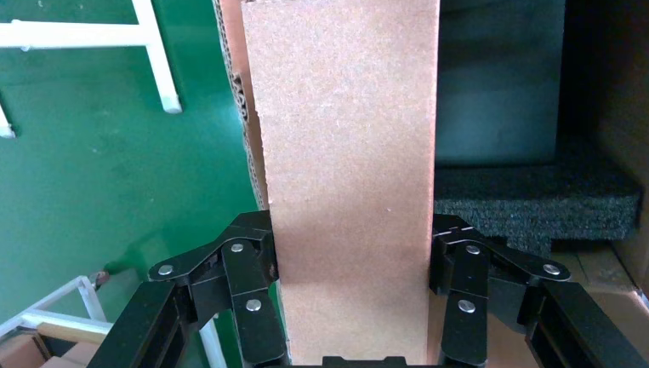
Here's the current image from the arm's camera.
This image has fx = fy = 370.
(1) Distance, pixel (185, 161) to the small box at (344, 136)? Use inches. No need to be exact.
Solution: 58 inches
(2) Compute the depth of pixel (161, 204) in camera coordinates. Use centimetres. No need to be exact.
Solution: 163 centimetres
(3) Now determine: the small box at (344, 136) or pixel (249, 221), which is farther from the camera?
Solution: Pixel (249, 221)
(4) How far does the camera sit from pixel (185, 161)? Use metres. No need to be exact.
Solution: 1.49 metres
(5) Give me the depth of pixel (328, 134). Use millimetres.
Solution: 121 millimetres
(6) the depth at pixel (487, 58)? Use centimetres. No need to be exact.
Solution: 39 centimetres
